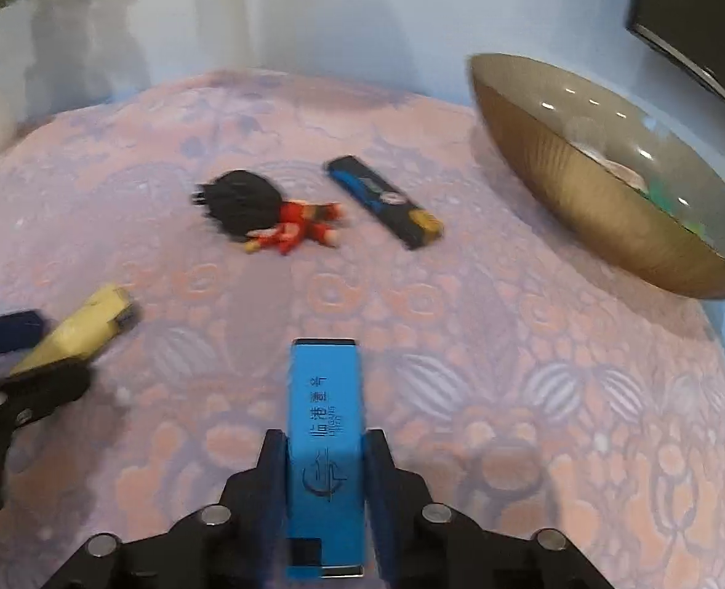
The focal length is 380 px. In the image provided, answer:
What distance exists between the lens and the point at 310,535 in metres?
0.092

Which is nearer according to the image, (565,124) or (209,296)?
(209,296)

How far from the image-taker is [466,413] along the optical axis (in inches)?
5.23

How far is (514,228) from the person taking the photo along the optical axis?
0.209 metres

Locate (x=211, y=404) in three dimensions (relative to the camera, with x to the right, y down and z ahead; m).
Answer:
(-0.054, 0.039, 0.124)

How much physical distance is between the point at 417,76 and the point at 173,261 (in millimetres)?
341

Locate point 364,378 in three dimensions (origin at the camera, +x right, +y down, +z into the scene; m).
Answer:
(0.001, 0.031, 0.139)

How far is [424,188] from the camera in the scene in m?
0.223

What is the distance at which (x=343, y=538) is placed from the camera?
0.092 metres

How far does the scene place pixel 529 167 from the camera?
0.182 m

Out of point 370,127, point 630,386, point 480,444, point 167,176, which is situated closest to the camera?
point 480,444

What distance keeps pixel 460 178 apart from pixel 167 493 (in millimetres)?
235

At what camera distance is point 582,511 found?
10.9cm

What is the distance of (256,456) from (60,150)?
0.331 m

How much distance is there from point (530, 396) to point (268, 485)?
0.108 m

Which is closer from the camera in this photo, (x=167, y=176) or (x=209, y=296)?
(x=209, y=296)

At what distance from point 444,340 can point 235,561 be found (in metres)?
0.117

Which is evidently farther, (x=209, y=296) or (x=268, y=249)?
(x=268, y=249)

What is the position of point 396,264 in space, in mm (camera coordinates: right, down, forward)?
(16, -14, 179)

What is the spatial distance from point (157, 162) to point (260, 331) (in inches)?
6.53

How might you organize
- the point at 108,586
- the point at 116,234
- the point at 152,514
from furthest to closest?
the point at 116,234, the point at 152,514, the point at 108,586

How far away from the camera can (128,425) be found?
113 millimetres

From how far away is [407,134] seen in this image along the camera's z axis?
26.9 centimetres
